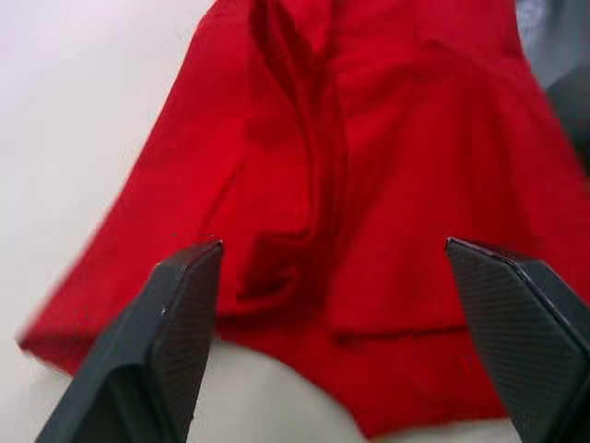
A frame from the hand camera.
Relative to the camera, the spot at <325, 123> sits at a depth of 0.179 m.
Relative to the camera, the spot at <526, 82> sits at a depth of 0.175 m.
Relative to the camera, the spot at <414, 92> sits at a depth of 0.184 m.
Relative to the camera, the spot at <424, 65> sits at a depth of 0.190 m.
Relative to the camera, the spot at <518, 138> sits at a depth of 0.155 m.
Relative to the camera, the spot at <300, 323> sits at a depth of 0.129 m.
